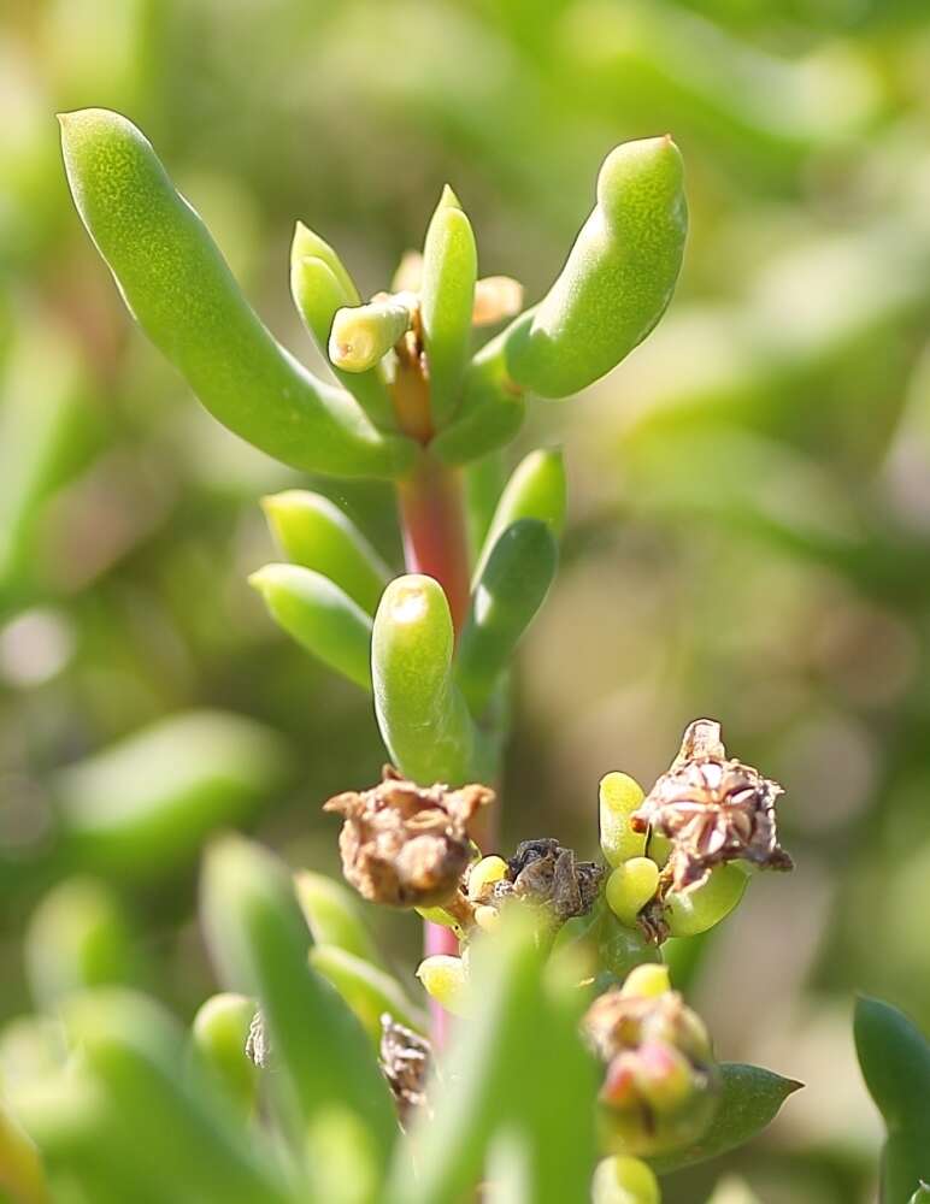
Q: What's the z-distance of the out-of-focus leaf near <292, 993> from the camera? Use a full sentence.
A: In this image, the depth of the out-of-focus leaf near <292, 993> is roughly 11.1 cm.
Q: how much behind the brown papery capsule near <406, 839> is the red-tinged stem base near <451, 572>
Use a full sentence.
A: Behind the brown papery capsule near <406, 839>, at a greater camera distance, sits the red-tinged stem base near <451, 572>, by 2.0 cm.
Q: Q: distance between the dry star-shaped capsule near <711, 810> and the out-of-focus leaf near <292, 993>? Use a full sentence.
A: Measured in 3D, the distance from the dry star-shaped capsule near <711, 810> to the out-of-focus leaf near <292, 993> is 2.2 cm.
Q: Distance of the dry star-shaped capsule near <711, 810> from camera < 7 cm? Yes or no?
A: No
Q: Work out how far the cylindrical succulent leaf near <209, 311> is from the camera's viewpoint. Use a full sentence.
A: The cylindrical succulent leaf near <209, 311> has a depth from the camera of 13.1 cm.
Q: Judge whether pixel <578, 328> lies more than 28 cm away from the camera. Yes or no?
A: No
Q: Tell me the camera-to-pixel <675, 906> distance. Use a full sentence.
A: Measured from the camera, pixel <675, 906> is 12.6 cm away.
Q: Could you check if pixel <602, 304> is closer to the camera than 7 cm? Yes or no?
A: No
